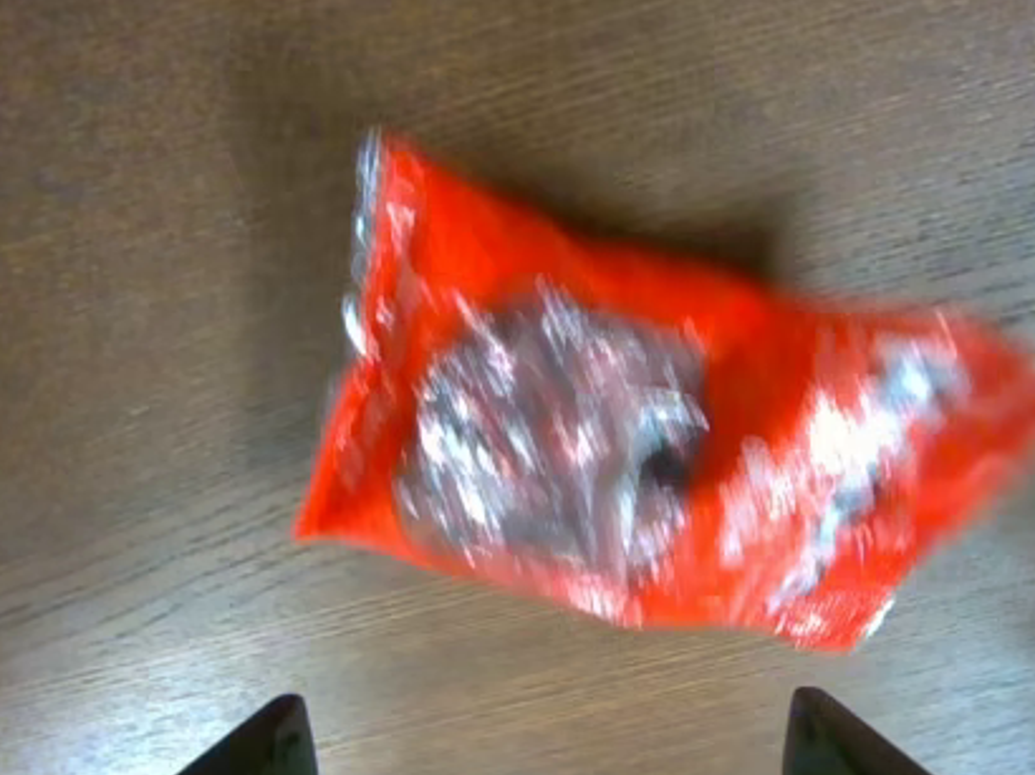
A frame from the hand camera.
Measure longest side of the red snack packet. Answer in inches. -> About 6.1 inches
Width across the red snack packet, please. Answer in inches. -> About 3.7 inches
